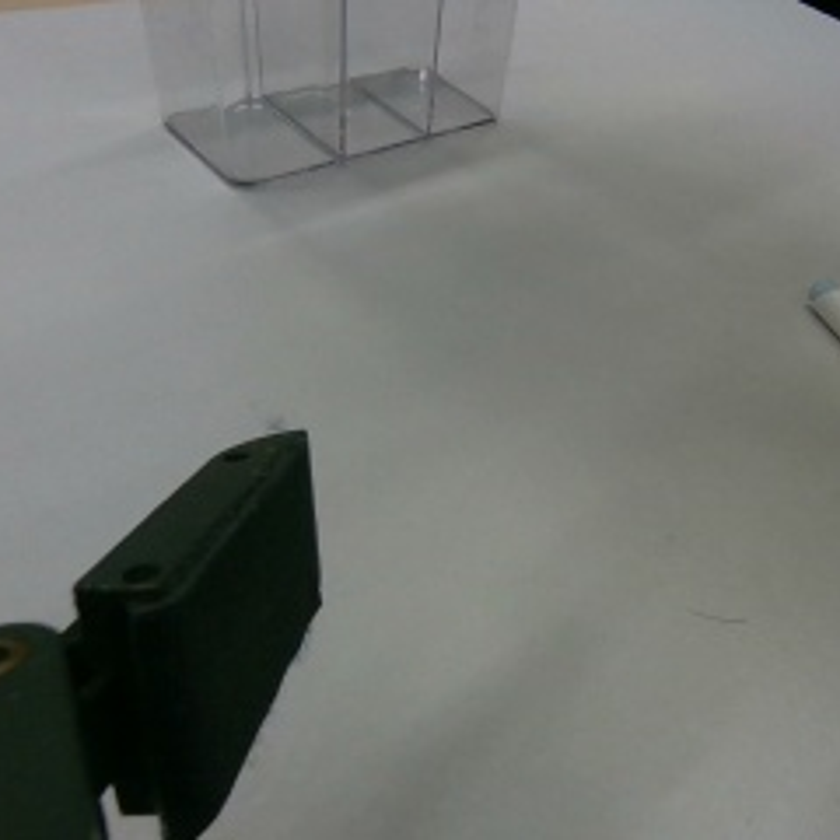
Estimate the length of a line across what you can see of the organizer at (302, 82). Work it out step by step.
Physical span ~ 13.3 cm
Opposite edges: (159, 92), (502, 92)
Apparent span = 502 - 159 = 343 px
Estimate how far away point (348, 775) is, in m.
0.140
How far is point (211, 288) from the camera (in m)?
0.227
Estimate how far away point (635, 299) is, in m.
0.260
